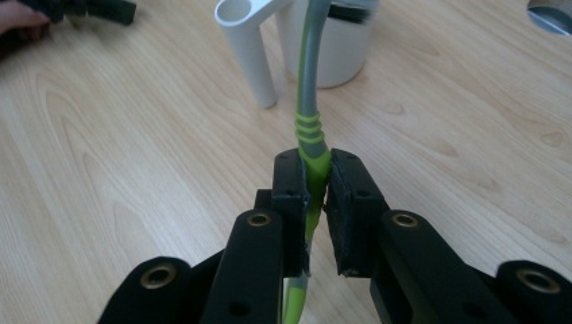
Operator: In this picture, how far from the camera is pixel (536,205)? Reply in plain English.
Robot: The camera is 19.7 cm from pixel (536,205).
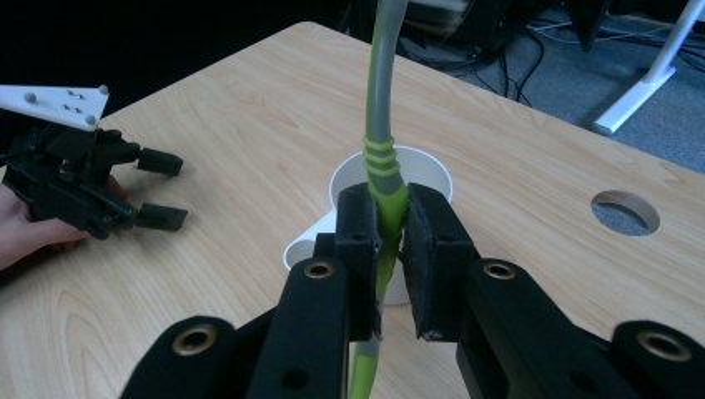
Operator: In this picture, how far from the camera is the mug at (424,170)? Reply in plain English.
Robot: The camera is 24.5 cm from the mug at (424,170).
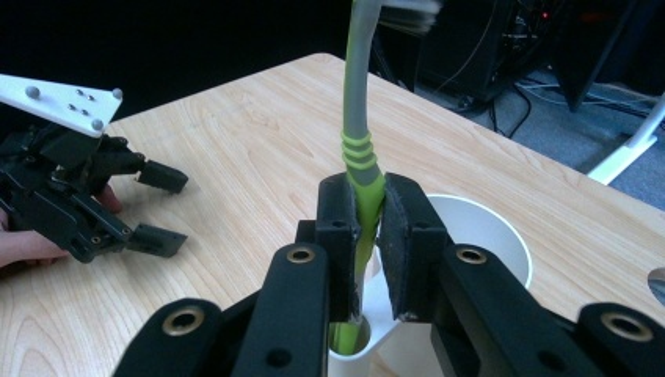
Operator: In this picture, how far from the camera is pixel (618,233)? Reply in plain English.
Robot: The camera is 29.2 cm from pixel (618,233).
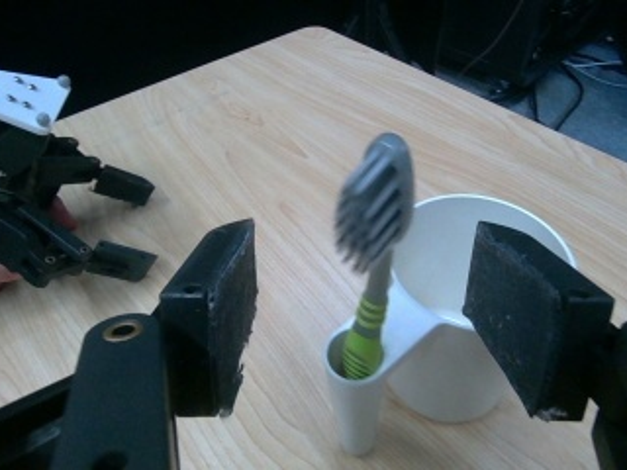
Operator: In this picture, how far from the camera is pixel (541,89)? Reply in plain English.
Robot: The camera is 155.1 cm from pixel (541,89).
